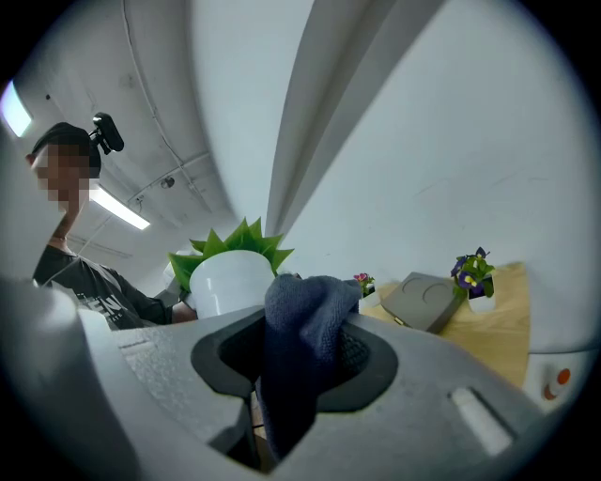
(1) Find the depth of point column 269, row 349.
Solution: 8.2 cm
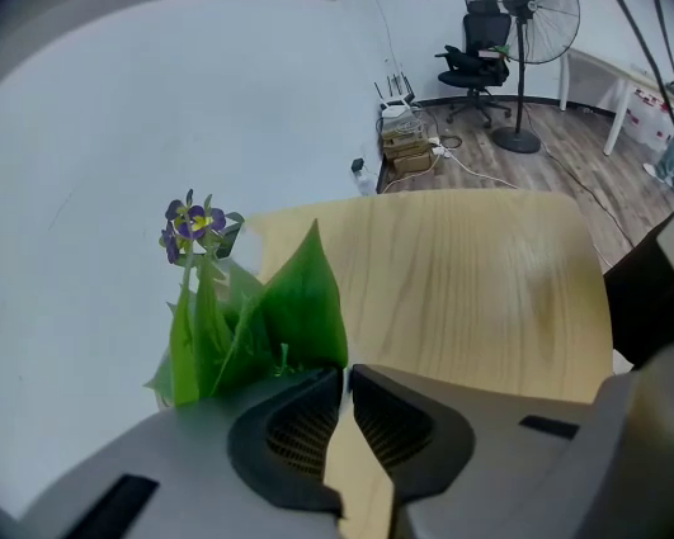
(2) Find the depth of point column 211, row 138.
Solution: 33.7 cm
